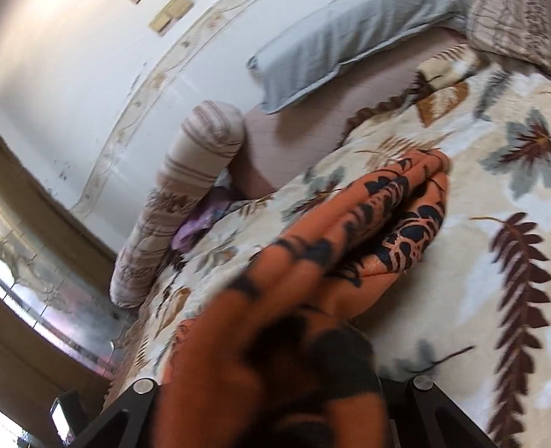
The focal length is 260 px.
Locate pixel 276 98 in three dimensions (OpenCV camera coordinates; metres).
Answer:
(0.002, -0.265, 0.496)

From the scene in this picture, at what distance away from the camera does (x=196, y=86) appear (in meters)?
0.792

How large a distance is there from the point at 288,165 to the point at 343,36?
0.335m

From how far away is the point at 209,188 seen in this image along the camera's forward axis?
0.626 meters

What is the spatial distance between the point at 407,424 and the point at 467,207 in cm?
25.1

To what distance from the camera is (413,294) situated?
0.686 feet

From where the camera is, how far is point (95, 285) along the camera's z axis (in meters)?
0.980

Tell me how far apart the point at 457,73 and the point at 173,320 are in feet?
2.783

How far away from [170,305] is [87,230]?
2.870 feet

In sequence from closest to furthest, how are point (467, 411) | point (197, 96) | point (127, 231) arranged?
point (467, 411) → point (197, 96) → point (127, 231)

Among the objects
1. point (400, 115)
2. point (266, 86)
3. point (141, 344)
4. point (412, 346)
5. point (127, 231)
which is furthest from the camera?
point (127, 231)

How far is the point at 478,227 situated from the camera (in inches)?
7.75

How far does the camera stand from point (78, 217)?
3.424 feet

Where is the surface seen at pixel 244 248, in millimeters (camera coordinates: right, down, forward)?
(-64, 52, 535)

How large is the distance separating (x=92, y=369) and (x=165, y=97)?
1132 mm

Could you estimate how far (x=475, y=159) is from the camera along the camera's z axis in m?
0.245

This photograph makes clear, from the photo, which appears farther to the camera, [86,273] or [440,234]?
[86,273]

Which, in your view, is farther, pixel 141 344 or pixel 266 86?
pixel 141 344

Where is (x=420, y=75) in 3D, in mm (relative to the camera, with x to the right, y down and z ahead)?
(293, -315, 402)

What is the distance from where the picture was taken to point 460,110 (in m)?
0.331

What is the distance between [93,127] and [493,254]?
1315 millimetres

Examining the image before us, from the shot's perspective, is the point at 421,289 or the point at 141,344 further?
the point at 141,344

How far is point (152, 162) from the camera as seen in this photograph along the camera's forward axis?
96.6 centimetres
